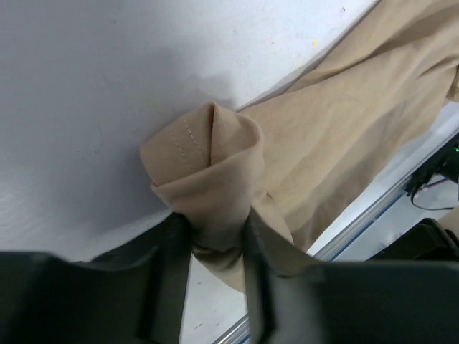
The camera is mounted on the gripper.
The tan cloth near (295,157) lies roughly 2.4 inches from the fingertips.
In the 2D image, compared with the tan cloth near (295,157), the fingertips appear lower.
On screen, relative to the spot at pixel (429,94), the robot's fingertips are lower.
